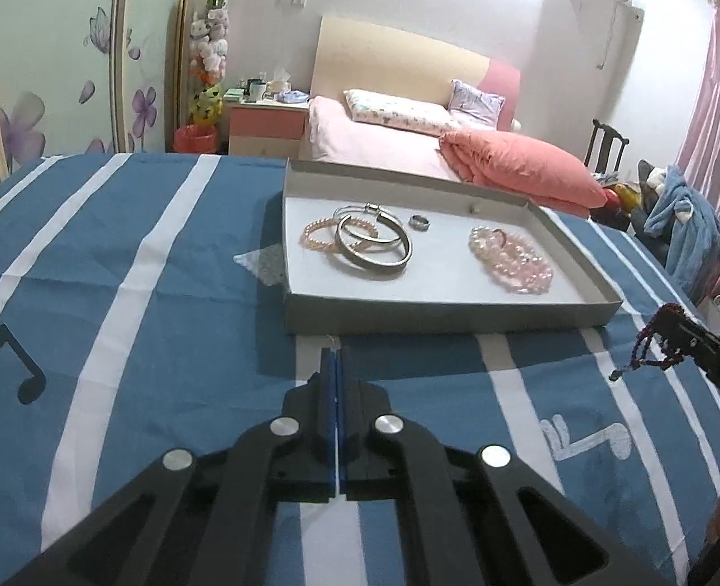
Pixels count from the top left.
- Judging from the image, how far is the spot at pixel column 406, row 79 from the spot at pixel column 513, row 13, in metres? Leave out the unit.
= 1.07
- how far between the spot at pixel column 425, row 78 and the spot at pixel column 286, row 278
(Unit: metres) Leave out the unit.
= 2.27
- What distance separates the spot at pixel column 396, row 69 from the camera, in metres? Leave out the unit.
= 1.87
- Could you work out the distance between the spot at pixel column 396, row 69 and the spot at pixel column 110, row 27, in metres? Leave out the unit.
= 1.70
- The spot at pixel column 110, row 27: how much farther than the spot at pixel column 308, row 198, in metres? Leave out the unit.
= 0.42
